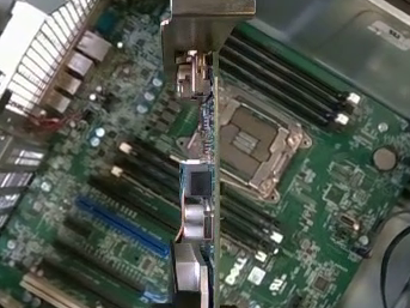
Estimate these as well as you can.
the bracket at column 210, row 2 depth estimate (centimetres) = 14.8
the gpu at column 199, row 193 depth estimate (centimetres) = 16.9
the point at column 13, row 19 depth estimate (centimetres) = 25.6
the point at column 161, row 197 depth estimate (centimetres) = 40.3
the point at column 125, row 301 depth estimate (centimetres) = 39.9
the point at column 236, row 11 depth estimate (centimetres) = 14.9
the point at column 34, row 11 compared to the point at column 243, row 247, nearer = point at column 34, row 11
